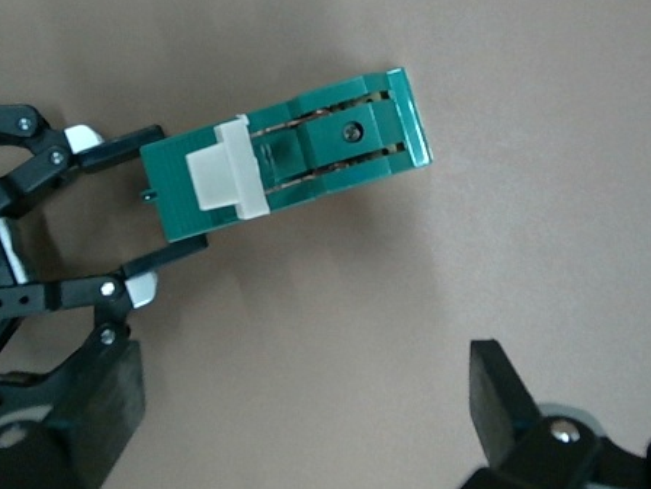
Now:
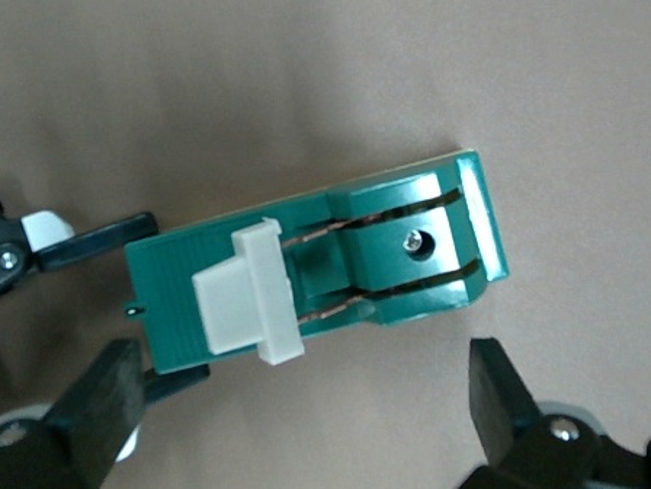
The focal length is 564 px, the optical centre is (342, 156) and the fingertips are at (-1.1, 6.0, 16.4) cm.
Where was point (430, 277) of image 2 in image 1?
[361, 155]
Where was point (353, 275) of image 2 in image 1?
[307, 160]
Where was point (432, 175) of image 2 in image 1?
[360, 78]
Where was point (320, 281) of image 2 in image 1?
[285, 168]
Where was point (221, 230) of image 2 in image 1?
[210, 131]
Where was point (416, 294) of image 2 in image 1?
[350, 168]
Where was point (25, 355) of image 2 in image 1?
[72, 243]
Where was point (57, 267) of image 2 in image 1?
[92, 165]
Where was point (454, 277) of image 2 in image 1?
[379, 154]
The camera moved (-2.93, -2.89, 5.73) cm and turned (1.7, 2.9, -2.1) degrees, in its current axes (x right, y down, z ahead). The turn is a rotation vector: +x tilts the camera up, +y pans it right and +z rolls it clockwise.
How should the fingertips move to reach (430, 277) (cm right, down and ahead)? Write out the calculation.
Match in image 1: (361, 155)
Lens distortion: small
Corrected for the turn = (361, 155) rotated by (-1.7, -2.9, 2.1) degrees = (332, 172)
Shift in y = 172 − 277 = -105 px
Pixels from centre = 172 − 156 = 16 px
Depth = (focal length × move down − pixels from centre × move ahead) ÷ shift = (564 × (-2.89) − 16 × 5.73) ÷ (-105) = (-1629.96 − 91.68) ÷ (-105) = -1721.64 ÷ (-105) = 16.4 cm
Right of the camera = (x − centre x) × depth ÷ focal length = (430 − 342) × 16.4 ÷ 564 = 2.6 cm
Down from the camera = (y − centre y) × depth ÷ focal length = (277 − 156) × 16.4 ÷ 564 = 3.5 cm
From the fingertips = (right, down, depth) − fingertips = (2.6, 3.5, 16.4) − (-1.1, 6.0, 16.4) = (3.7, -2.5, 0.0) cm
Between the fingers? no
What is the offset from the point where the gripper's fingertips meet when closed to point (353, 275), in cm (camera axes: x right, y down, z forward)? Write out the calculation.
Match in image 1: (307, 160)
Lens distortion: small
Corrected for the turn = (307, 160) rotated by (-1.7, -2.9, 2.1) degrees = (278, 175)
Shift in y = 175 − 275 = -100 px
Pixels from centre = 175 − 156 = 19 px
Depth = (focal length × move down − pixels from centre × move ahead) ÷ shift = (564 × (-2.89) − 19 × 5.73) ÷ (-100) = (-1629.96 − 108.87) ÷ (-100) = -1738.83 ÷ (-100) = 17.4 cm
Right of the camera = (x − centre x) × depth ÷ focal length = (353 − 342) × 17.4 ÷ 564 = 0.3 cm
Down from the camera = (y − centre y) × depth ÷ focal length = (275 − 156) × 17.4 ÷ 564 = 3.7 cm
From the fingertips = (right, down, depth) − fingertips = (0.3, 3.7, 17.4) − (-1.1, 6.0, 16.4) = (1.4, -2.3, 1.0) cm
Between the fingers? no
